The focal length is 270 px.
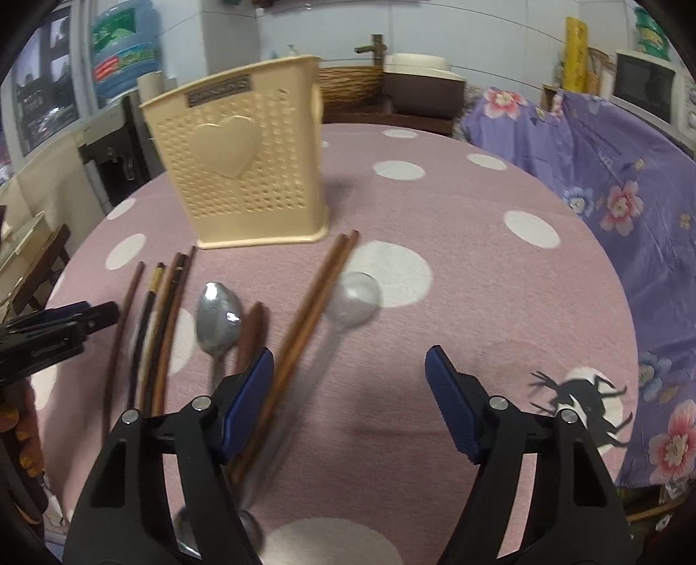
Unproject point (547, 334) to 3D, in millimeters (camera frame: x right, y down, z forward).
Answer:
(143, 39, 152)

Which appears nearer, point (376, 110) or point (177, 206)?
point (177, 206)

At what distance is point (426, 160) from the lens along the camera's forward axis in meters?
0.366

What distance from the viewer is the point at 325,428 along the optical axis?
12.5 cm

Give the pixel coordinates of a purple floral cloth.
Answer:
[610, 183]

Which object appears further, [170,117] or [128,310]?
[128,310]

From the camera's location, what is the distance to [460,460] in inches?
4.17

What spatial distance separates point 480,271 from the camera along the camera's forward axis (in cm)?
19.9

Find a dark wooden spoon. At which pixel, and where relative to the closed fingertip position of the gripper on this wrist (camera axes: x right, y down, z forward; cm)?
(252, 330), offset (-6.2, -0.5, 3.0)

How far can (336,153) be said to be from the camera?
0.394 metres

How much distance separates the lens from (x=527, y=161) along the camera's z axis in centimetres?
55.0

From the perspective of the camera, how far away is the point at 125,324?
0.568 ft

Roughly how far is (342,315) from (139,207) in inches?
16.12

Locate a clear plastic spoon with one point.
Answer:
[355,295]

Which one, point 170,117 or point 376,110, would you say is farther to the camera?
point 376,110

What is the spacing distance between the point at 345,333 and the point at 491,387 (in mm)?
97

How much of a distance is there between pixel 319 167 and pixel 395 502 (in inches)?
8.90

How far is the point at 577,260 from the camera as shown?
0.203 m

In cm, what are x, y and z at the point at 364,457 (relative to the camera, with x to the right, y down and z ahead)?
(0.8, 8.9, 11.3)

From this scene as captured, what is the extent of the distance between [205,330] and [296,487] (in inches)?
4.46
